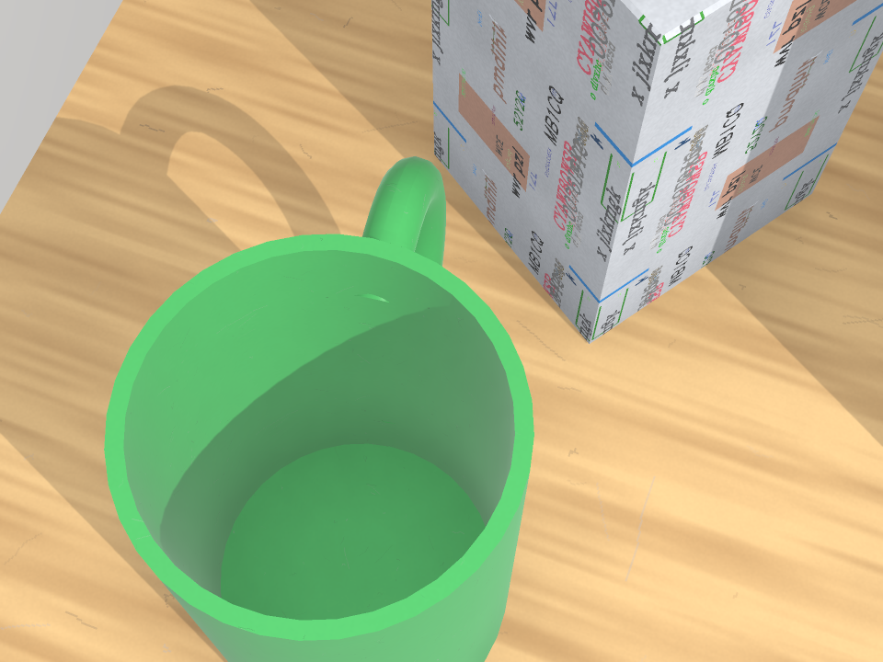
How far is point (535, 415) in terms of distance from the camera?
327 mm

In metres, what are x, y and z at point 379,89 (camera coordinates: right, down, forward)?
(-0.016, -0.063, 0.363)

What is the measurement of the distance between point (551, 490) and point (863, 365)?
0.082 metres

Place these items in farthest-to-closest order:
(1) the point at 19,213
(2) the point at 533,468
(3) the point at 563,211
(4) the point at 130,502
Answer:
(1) the point at 19,213 → (2) the point at 533,468 → (3) the point at 563,211 → (4) the point at 130,502

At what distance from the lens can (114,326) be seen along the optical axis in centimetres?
33.6

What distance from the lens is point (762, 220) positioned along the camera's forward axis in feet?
1.117

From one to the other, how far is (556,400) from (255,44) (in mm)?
127

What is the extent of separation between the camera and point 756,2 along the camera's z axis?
0.230 m

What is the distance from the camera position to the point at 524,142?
11.61 inches

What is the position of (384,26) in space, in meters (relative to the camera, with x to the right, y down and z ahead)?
(-0.015, -0.082, 0.371)

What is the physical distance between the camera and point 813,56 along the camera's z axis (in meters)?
0.268

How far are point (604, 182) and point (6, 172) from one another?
555 millimetres

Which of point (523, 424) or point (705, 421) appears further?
point (705, 421)

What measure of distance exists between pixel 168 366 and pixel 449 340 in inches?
1.91

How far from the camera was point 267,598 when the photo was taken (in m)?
0.306

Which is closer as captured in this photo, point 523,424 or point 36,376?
point 523,424

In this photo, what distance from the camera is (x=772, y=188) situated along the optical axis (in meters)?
0.324
